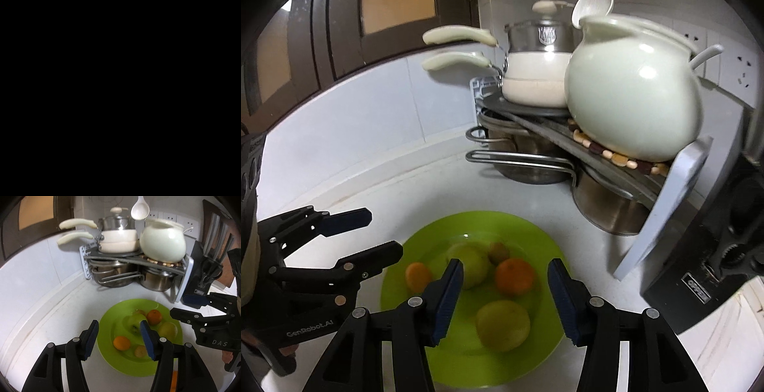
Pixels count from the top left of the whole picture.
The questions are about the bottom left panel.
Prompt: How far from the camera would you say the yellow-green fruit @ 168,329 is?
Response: 0.175 m, roughly.

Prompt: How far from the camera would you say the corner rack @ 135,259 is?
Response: 0.268 m, roughly.

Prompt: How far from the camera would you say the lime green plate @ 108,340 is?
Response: 0.199 m, roughly.

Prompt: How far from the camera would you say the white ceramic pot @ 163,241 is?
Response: 0.186 m, roughly.

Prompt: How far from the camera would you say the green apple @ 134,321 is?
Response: 0.199 m, roughly.

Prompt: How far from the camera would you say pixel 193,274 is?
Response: 0.222 m, roughly.

